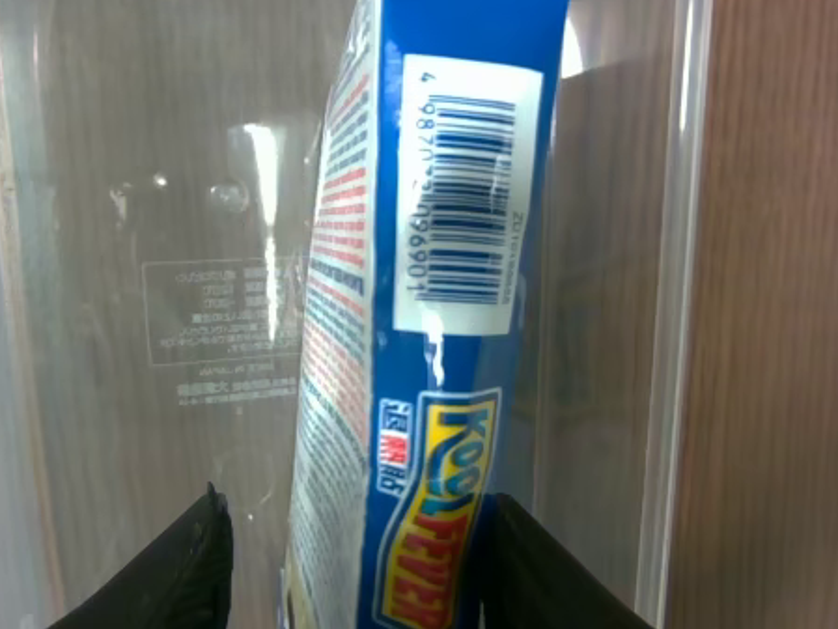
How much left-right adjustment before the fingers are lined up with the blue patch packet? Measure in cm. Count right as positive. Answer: 0.9
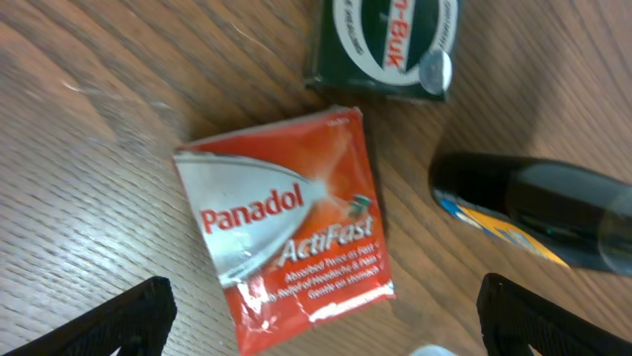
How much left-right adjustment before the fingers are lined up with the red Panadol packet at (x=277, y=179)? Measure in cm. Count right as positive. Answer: -1.4
